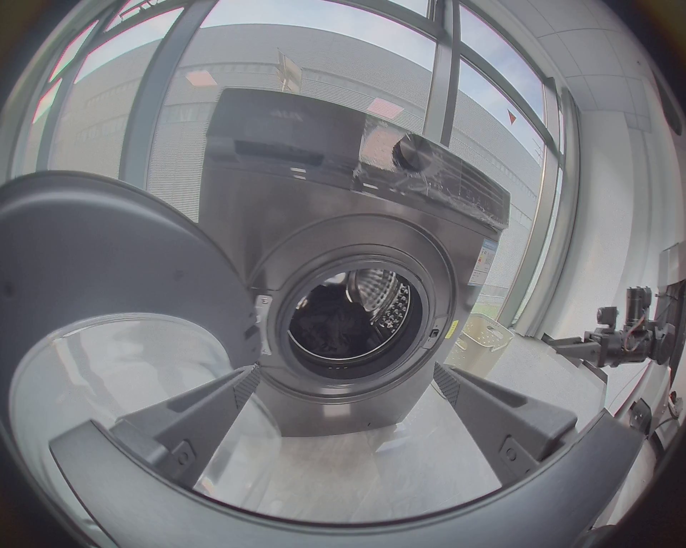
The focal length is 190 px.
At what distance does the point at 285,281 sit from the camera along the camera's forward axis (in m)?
0.281

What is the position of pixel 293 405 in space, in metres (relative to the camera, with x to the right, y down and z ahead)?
(-0.121, 0.329, 0.393)

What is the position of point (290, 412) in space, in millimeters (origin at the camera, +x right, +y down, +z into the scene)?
(-134, 365, 404)

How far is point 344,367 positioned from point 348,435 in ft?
1.069

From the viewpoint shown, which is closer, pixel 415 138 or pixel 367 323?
pixel 415 138

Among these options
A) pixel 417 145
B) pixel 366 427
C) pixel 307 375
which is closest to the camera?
pixel 417 145

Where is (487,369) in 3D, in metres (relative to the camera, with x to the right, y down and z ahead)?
(0.716, 0.477, 0.704)

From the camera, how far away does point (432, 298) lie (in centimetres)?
36.4

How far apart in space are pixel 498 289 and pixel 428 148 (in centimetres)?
174.5

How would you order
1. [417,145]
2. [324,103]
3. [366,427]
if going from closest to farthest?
[324,103]
[417,145]
[366,427]

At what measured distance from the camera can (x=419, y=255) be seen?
1.029ft

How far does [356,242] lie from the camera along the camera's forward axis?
282mm

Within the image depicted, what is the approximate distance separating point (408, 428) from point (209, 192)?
2.948 feet

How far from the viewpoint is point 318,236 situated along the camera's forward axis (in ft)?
0.865

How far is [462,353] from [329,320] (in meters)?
0.586

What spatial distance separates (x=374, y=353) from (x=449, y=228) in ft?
1.178

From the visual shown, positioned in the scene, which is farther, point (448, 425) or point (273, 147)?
point (448, 425)

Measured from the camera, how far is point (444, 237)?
0.999 feet

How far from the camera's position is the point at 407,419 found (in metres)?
0.597

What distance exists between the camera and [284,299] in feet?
0.957

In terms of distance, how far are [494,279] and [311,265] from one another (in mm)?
1682

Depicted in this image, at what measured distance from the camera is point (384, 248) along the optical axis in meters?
0.297

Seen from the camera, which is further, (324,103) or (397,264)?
(397,264)
